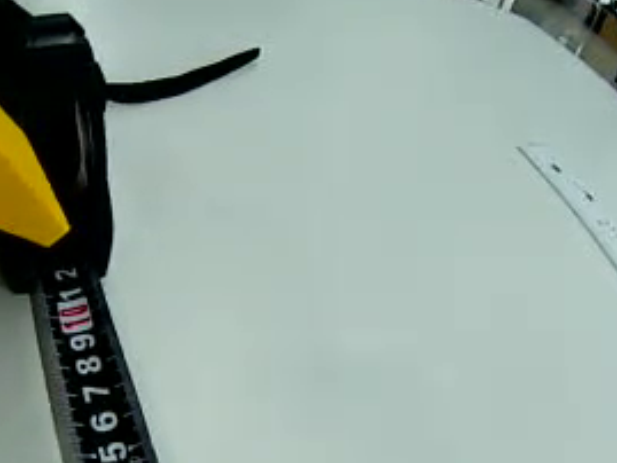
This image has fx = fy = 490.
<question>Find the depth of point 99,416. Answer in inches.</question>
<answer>approximately 4.5 in</answer>
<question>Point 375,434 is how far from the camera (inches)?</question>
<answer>approximately 6.0 in</answer>
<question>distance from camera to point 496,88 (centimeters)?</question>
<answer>approximately 44.6 cm</answer>
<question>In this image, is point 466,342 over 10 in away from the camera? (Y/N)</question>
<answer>N</answer>
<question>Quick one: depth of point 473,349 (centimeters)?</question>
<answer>approximately 19.5 cm</answer>
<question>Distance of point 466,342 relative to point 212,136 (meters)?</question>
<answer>approximately 0.158 m</answer>
